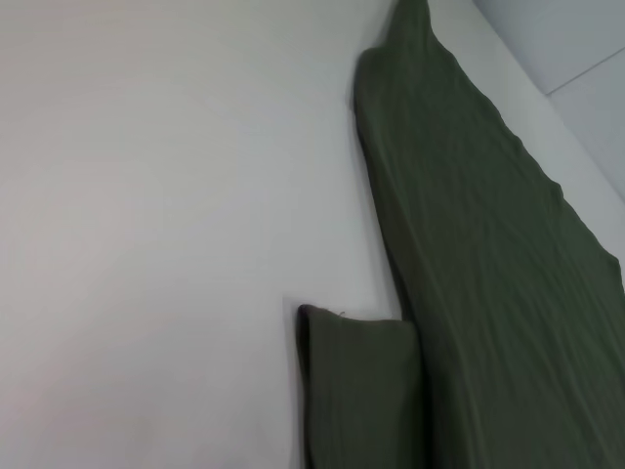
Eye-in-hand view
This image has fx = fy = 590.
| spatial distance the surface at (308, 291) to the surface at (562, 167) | 0.681 meters |
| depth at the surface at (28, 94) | 0.192 meters |
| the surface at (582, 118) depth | 0.998 meters |
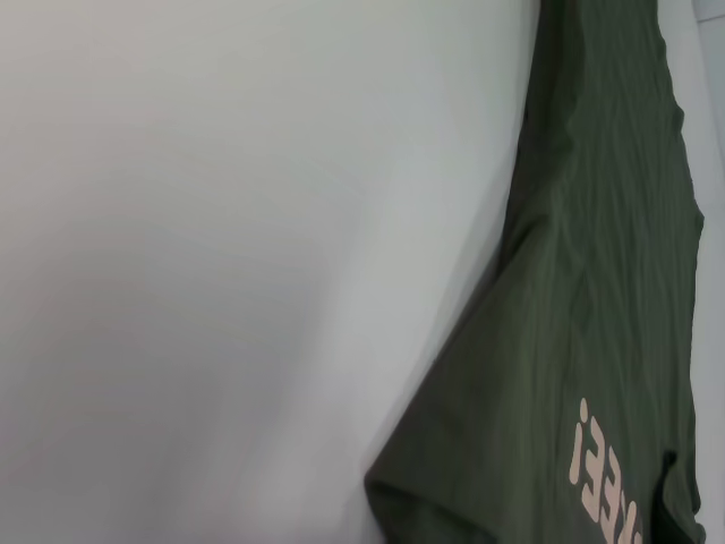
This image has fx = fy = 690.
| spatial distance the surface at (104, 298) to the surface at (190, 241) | 0.024 meters |
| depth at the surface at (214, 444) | 0.142 meters |
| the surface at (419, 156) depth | 0.233 meters |
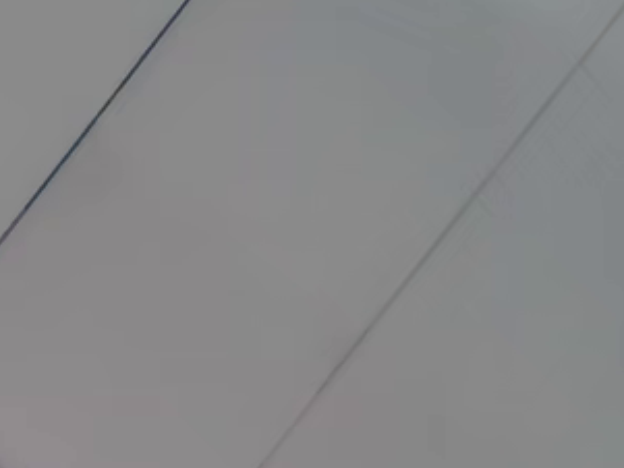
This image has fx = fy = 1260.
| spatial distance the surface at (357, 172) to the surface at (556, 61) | 0.183 meters |
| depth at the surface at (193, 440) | 1.062 meters |
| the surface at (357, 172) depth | 1.089 meters |
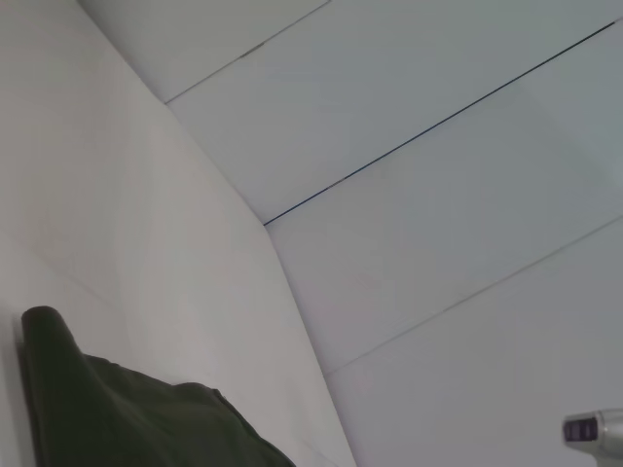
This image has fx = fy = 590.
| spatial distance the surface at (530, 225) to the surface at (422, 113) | 0.315 meters |
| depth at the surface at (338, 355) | 1.062 meters |
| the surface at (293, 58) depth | 1.009 meters |
